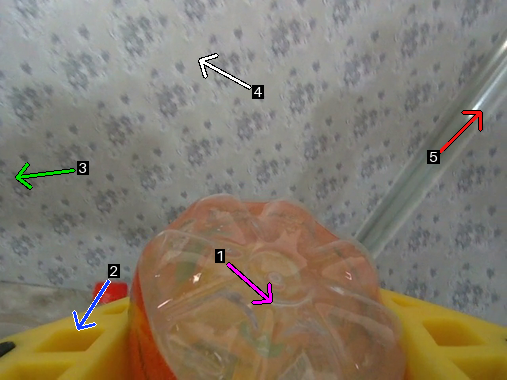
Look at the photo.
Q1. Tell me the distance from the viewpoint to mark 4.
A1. 404 mm.

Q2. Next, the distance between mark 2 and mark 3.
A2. 495 mm.

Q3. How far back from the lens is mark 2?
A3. 71 mm.

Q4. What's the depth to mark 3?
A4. 453 mm.

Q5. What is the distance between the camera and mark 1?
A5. 71 mm.

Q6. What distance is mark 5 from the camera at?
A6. 466 mm.

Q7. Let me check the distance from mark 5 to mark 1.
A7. 540 mm.

